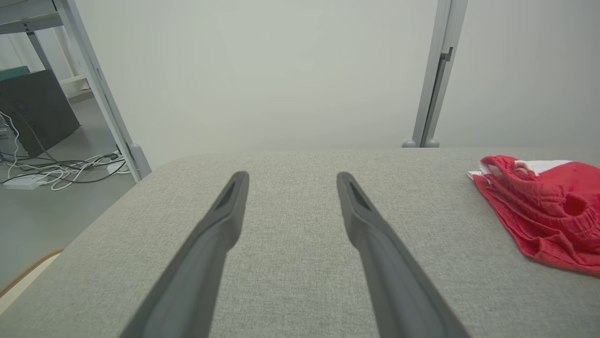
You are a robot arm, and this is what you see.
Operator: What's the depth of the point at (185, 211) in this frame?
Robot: 31.3 cm
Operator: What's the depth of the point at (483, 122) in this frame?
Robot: 66.2 cm
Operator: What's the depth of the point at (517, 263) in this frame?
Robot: 20.5 cm
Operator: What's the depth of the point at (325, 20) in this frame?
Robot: 57.6 cm
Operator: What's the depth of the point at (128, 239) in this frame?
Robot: 28.1 cm
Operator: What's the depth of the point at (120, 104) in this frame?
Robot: 77.2 cm
